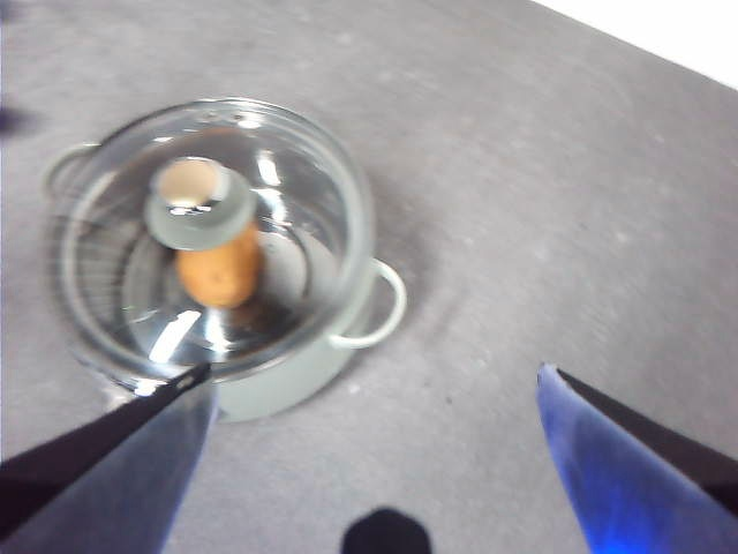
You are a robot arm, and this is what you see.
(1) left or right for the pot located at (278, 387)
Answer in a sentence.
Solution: The pot located at (278, 387) lies to the gripper's left.
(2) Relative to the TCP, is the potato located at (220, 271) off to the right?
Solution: no
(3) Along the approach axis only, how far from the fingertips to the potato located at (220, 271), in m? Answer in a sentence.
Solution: To be level with the potato located at (220, 271), the gripper must still advance 0.265 m.
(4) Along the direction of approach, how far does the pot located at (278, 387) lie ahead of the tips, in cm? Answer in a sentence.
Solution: The fingertips would come level with the pot located at (278, 387) after a forward move of 20.9 cm.
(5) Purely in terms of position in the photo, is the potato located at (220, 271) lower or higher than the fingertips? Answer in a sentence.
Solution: In the photo, the potato located at (220, 271) appears higher than the fingertips.
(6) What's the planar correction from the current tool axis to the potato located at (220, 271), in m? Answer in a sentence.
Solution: The sideways and vertical offset from the gripper's axis to the potato located at (220, 271) is 0.122 m to the left and 0.072 m down.
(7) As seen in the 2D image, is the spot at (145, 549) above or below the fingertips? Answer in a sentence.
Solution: In the 2D image, the spot at (145, 549) is below the fingertips.
